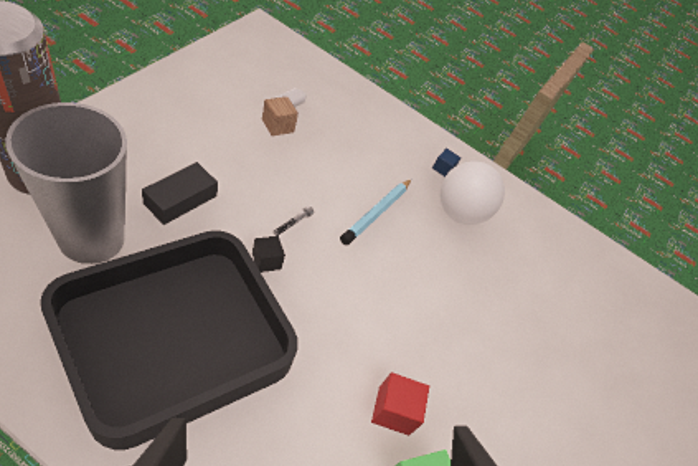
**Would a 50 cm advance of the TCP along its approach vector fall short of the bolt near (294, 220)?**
No

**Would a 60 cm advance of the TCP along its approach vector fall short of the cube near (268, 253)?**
No

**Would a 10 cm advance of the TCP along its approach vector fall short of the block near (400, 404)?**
Yes

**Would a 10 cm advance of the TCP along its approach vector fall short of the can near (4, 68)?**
Yes

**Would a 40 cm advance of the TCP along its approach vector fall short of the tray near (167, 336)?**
No

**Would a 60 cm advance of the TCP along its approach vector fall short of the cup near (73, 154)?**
No

